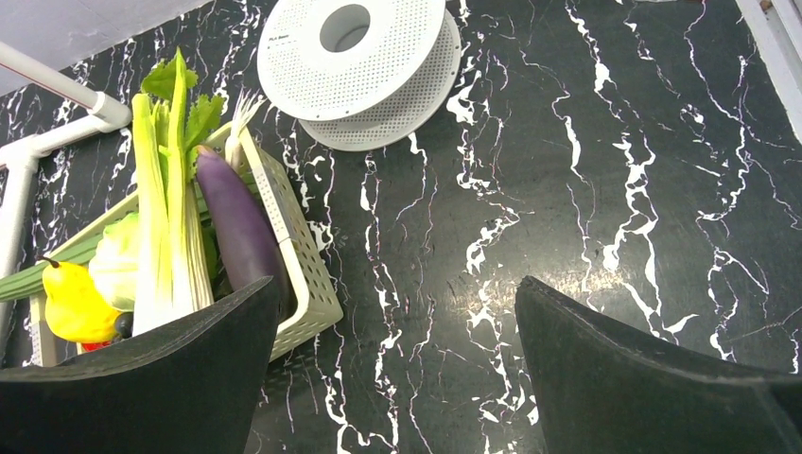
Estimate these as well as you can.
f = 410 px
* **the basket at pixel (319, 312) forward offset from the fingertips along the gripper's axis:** 3 in
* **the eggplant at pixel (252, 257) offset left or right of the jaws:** left 4 in
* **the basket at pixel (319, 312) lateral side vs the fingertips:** left
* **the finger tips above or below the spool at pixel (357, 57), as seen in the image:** below
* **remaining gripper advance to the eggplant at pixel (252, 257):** 4 in
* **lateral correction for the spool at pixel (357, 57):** left
